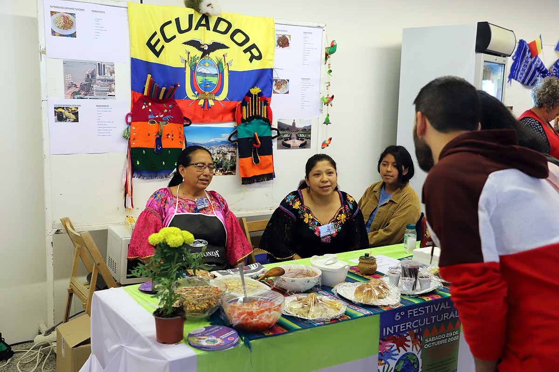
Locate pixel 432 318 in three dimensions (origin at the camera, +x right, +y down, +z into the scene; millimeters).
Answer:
(605, 522, 2006)

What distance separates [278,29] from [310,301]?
260cm

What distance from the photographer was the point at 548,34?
19.5ft

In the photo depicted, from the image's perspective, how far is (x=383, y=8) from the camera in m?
4.68

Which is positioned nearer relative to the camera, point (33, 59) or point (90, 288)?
point (90, 288)

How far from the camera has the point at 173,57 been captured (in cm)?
351

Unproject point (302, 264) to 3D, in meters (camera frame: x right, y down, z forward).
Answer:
(0.11, 0.37, 2.41)

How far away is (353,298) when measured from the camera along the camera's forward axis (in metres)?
1.95

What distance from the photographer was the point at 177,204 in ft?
9.45

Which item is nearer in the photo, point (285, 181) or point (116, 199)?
point (116, 199)

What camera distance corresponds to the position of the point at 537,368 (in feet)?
4.06

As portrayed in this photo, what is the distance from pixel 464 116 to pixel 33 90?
9.43 ft

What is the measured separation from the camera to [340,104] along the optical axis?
4582 mm

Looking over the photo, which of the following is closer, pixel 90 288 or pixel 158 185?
pixel 90 288

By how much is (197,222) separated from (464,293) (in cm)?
188

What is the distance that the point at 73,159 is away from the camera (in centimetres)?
324

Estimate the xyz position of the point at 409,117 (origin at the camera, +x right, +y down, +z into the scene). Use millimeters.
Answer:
(1163, -612, 4566)

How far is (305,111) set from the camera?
410 centimetres

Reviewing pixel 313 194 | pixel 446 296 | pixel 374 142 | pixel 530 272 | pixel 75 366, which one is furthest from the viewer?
pixel 374 142

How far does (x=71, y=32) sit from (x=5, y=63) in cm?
47

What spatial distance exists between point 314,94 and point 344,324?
2.66 metres

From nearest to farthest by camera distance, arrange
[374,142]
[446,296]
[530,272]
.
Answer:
[530,272]
[446,296]
[374,142]

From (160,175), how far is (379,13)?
8.38 ft
